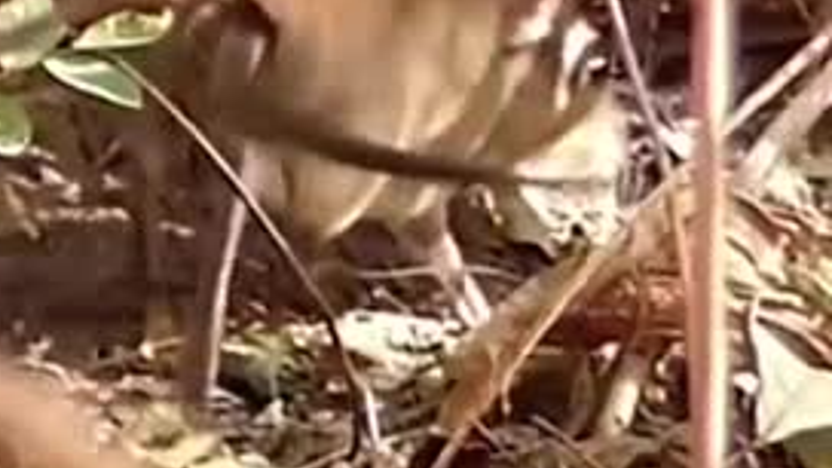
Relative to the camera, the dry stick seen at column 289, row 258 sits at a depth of 114.6 centimeters.
